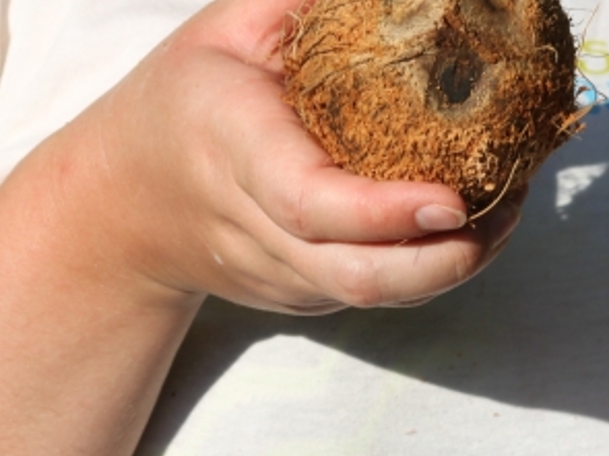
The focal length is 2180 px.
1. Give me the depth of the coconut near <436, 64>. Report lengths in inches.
27.7 inches
